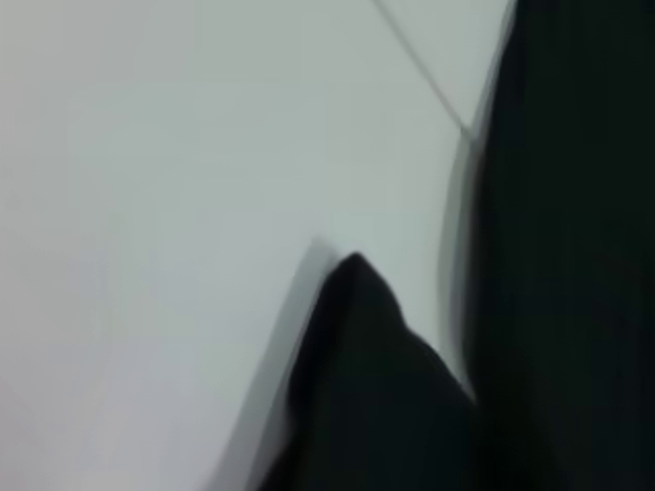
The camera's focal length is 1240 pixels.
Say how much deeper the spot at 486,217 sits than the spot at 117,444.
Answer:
16.4 cm
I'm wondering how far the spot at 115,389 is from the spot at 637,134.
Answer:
37.5 cm
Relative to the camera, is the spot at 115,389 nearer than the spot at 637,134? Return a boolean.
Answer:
true
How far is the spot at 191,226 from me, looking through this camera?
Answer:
26.5 cm
